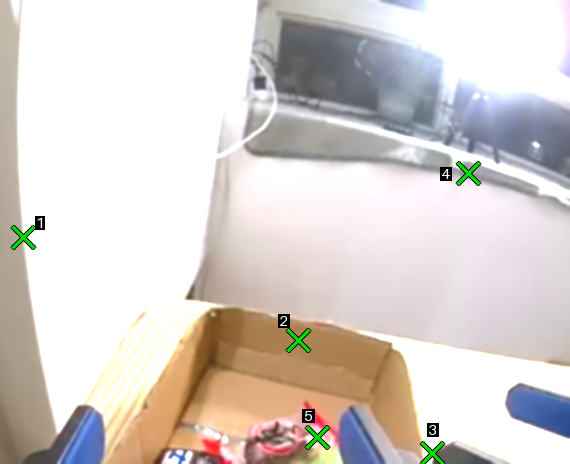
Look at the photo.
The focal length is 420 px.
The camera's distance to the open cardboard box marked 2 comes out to 34.0 centimetres.
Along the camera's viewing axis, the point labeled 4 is 80.6 centimetres out.
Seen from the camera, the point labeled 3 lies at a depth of 29.6 centimetres.
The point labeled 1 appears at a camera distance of 17.2 centimetres.
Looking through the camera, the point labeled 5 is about 26.0 centimetres away.
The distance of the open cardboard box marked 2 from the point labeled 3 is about 15.2 centimetres.
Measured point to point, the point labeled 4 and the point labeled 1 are 82.2 centimetres apart.
